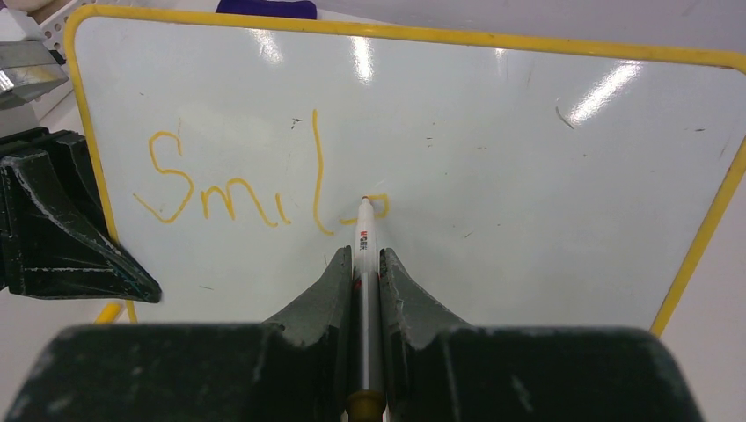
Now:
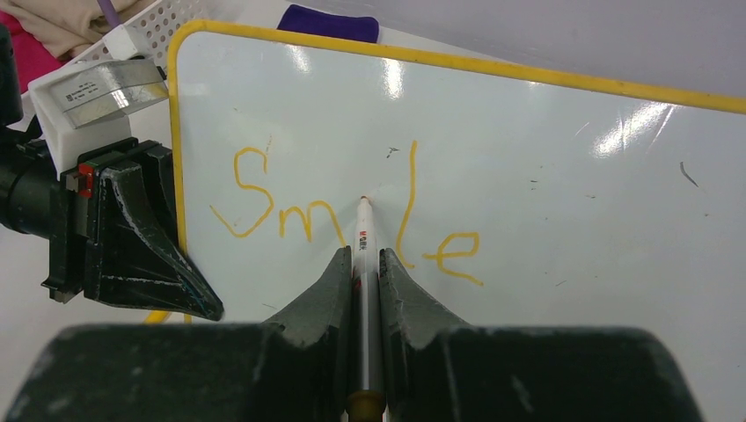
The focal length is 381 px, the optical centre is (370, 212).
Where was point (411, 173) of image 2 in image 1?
[318, 142]
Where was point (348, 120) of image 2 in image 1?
[252, 94]
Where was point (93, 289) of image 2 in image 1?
[18, 283]
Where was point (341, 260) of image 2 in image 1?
on the gripper
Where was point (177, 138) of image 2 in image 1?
[88, 124]
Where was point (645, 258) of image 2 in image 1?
[540, 202]
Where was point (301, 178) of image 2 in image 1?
[216, 157]
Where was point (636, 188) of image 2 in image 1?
[524, 136]
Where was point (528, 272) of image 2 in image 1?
[438, 227]
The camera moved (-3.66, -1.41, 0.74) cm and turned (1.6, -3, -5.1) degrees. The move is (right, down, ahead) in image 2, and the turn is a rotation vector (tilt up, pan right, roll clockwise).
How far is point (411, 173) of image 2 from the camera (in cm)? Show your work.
Match in image 1: (318, 142)
Lens distortion: small
Corrected for the turn = (318, 142) rotated by (-1.6, 3, 5.1) degrees = (344, 150)
Disparity in x = 344 - 411 = -67 px
Pixels from centre = 344 - 370 = -26 px
Depth = (focal length · move right - pixels from centre · move ahead) / disparity = (381 · (-3.66) - (-26) · 0.74) / (-67) = (-1394.46 - (-19.24)) / (-67) = -1375.22 / (-67) = 20.5 cm
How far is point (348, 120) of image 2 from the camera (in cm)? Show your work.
Match in image 1: (252, 94)
Lens distortion: small
Corrected for the turn = (252, 94) rotated by (-1.6, 3, 5.1) degrees = (285, 98)
Disparity in x = 285 - 348 = -63 px
Pixels from centre = 285 - 370 = -85 px
Depth = (focal length · move right - pixels from centre · move ahead) / disparity = (381 · (-3.66) - (-85) · 0.74) / (-63) = (-1394.46 - (-62.9)) / (-63) = -1331.56 / (-63) = 21.1 cm
